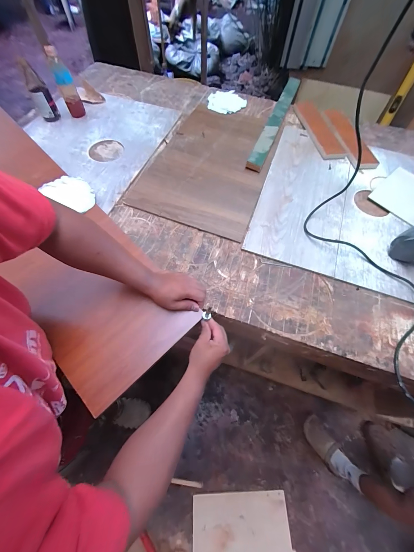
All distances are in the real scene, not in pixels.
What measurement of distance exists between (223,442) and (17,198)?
4.239ft

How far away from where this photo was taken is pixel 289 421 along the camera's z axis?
3.779 ft

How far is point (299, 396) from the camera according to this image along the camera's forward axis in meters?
1.150

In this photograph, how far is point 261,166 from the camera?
2.447 ft

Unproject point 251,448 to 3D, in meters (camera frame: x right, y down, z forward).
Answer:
(0.219, 0.845, 1.112)

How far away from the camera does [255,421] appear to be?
1.134 meters

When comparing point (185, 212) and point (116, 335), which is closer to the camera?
point (116, 335)

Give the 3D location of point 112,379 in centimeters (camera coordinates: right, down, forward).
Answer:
(-18.8, 20.6, 45.2)

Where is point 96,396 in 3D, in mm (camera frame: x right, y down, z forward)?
(-214, 233, 442)

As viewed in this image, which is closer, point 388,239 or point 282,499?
point 388,239

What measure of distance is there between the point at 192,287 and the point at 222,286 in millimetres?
102

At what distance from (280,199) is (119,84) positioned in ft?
2.863

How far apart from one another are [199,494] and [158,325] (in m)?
1.002

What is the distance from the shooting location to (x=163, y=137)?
2.656 feet

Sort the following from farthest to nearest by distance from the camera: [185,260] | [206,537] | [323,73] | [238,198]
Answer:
[323,73]
[206,537]
[238,198]
[185,260]

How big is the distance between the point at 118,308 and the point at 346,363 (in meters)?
0.550

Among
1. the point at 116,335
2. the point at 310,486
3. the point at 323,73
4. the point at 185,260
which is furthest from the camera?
the point at 323,73

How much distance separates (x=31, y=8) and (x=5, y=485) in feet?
9.465

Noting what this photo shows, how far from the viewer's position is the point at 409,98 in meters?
1.457

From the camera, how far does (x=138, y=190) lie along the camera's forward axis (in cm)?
69.3

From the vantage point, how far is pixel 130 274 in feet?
1.446

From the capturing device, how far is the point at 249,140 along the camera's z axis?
0.827 meters
